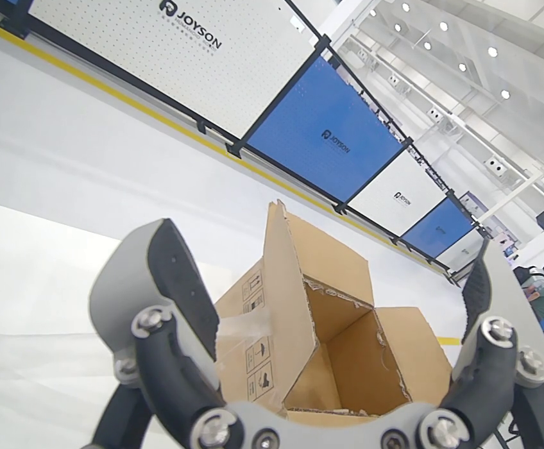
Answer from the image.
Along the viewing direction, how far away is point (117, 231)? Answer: 1.39 m
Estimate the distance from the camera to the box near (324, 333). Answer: 0.67 m
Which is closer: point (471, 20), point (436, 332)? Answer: point (436, 332)
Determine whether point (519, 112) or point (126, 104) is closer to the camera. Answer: point (126, 104)
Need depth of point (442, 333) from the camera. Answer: 3.21 m
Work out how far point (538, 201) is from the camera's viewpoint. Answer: 7.04 m
